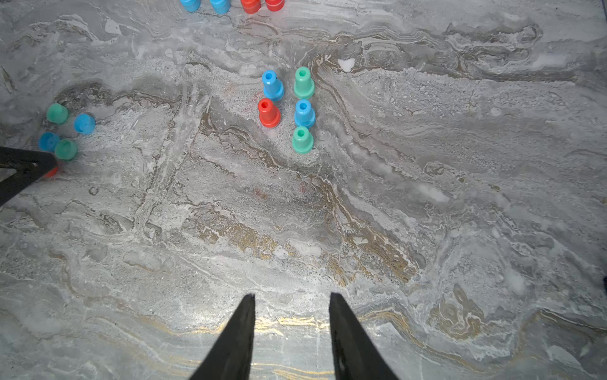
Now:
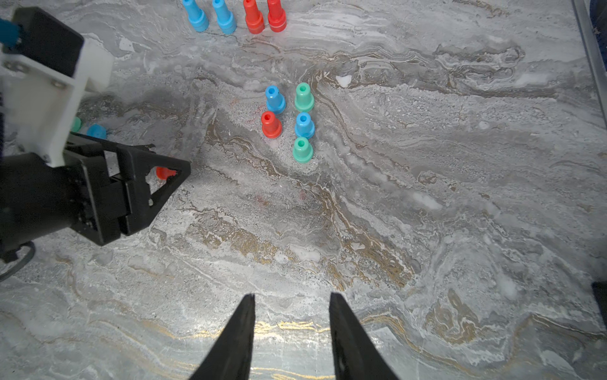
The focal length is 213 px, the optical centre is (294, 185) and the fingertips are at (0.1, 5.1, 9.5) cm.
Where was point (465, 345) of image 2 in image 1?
[470, 340]
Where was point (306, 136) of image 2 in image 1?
[306, 125]
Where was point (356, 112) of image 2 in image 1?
[359, 99]
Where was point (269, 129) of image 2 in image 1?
[267, 117]
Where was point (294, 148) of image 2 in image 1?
[293, 138]
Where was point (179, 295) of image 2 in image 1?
[177, 292]
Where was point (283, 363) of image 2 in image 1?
[284, 358]
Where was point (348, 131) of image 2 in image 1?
[351, 119]
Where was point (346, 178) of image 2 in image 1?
[349, 169]
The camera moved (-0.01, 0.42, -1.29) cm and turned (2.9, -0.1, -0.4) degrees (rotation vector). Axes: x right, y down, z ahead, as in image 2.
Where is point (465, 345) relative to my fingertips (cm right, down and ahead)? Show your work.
Match in image 1: (470, 340)
Lens distortion: small
With the camera's turn undone = (470, 340) rotated by (-2.9, 0.1, 0.4) degrees = (476, 359)
Shift in y = 359 - 345 = 14 px
Pixels from centre = 359 - 185 = 174 px
Depth = (focal length * move down - pixels from centre * move ahead) / shift = (213 * 0.42 - 174 * (-1.29)) / 14 = (89.46 - (-224.46)) / 14 = 313.92 / 14 = 22.4 cm
Right of the camera: about 18.1 cm
Down from the camera: about 15.6 cm
From the fingertips = (right, down, depth) - fingertips = (18.1, 15.6, 22.4) - (0.1, 5.1, 9.5) = (18.0, 10.5, 12.9) cm
Between the fingers? no
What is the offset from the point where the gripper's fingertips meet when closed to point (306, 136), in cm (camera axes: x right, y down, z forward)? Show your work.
Match in image 1: (306, 125)
Lens distortion: small
With the camera's turn undone = (306, 125) rotated by (-2.9, 0.1, 0.4) degrees = (307, 137)
Shift in x = 307 - 306 = 1 px, too small to triangulate
Depth by eye: about 27.0 cm
Right of the camera: about 1.5 cm
Down from the camera: about -5.8 cm
From the fingertips = (right, down, depth) - fingertips = (1.5, -5.8, 27.0) - (0.1, 5.1, 9.5) = (1.4, -10.9, 17.5) cm
Between the fingers? no
